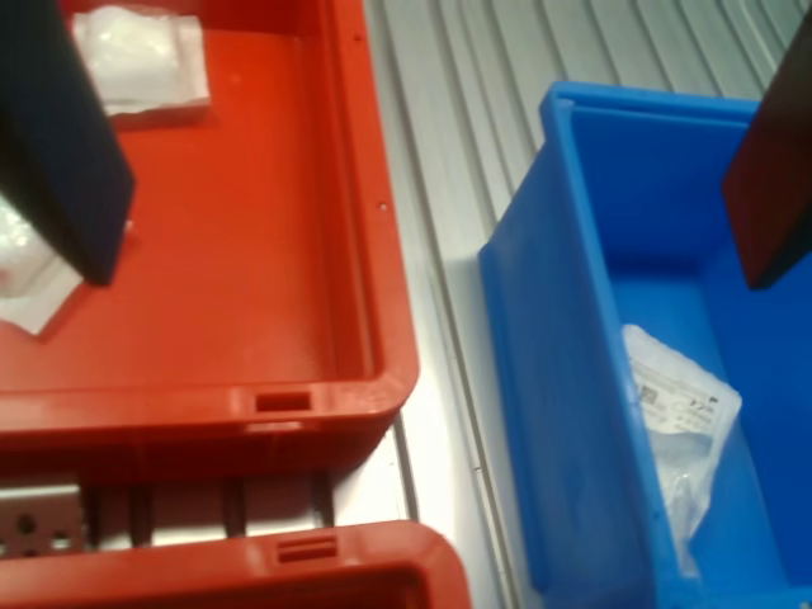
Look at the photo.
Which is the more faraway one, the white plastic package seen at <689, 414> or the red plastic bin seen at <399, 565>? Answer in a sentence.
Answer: Of the pair the white plastic package seen at <689, 414> and the red plastic bin seen at <399, 565>, the one farther out is the white plastic package.
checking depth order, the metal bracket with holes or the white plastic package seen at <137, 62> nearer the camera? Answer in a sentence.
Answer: Of the metal bracket with holes and the white plastic package seen at <137, 62>, the camera is closer to the metal bracket with holes.
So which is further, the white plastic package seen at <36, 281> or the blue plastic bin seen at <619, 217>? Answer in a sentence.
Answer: Comparing the white plastic package seen at <36, 281> with the blue plastic bin seen at <619, 217>, the object at greater depth is the blue plastic bin.
